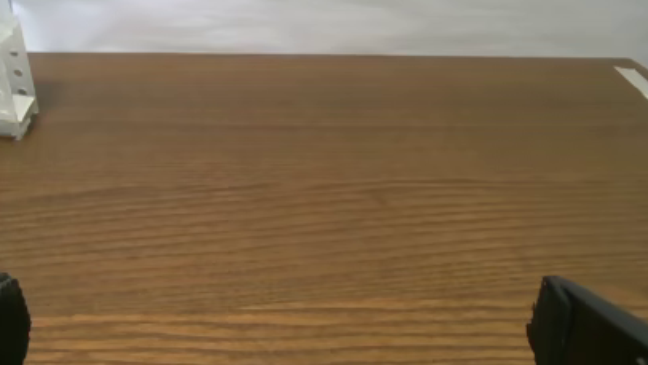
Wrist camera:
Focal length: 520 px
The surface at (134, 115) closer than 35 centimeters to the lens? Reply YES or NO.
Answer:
NO
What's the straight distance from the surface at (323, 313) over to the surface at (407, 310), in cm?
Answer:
5.3 centimeters
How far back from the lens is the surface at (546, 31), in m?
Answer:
0.672 meters
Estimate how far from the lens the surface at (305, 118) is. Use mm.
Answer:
503 millimeters
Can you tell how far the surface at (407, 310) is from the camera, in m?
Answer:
0.329 meters
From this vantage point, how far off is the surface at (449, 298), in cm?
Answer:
34.1 centimeters
